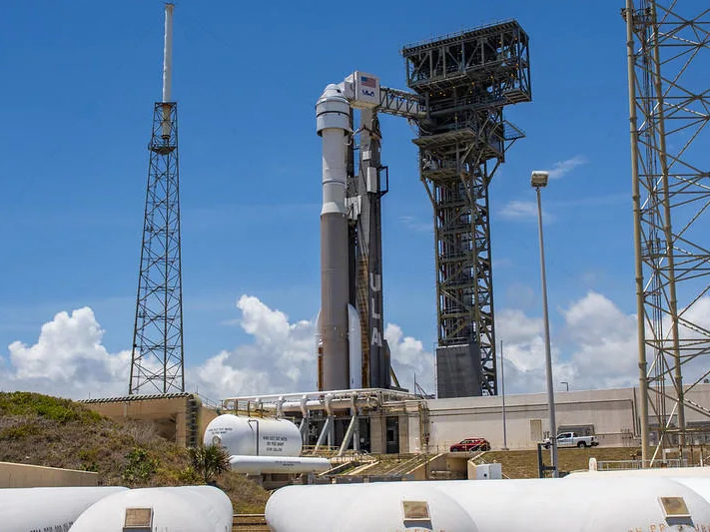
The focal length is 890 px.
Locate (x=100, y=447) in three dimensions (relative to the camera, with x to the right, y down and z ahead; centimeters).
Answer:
(-1182, 844, 4136)

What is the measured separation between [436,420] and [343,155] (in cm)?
2349

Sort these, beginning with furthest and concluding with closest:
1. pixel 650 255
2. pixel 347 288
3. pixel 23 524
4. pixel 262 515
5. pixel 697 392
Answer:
pixel 347 288, pixel 697 392, pixel 650 255, pixel 262 515, pixel 23 524

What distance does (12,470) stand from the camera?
25.0 metres

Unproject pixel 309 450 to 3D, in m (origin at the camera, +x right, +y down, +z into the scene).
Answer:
(-3.48, 13.99, 67.71)

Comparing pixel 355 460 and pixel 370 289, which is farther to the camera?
pixel 370 289

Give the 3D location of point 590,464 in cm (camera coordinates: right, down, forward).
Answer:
(721, 608, 2747)

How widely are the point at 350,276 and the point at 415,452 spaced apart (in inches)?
732

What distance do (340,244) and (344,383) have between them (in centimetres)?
1169

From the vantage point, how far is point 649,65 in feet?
138

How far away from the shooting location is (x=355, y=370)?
7388 cm

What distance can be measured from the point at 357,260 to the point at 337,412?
1417 centimetres

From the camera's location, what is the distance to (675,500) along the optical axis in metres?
13.3

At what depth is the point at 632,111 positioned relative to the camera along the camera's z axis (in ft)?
133

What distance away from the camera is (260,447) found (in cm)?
4874

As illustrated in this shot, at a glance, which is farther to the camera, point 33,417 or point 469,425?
point 469,425

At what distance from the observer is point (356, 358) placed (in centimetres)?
7389

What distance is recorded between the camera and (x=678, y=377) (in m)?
39.5

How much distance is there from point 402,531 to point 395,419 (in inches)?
2300

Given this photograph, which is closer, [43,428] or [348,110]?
[43,428]

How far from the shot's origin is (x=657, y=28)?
41.1m

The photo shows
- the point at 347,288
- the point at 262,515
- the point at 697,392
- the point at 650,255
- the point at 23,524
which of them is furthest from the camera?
the point at 347,288

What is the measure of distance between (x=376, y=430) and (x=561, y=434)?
50.8ft
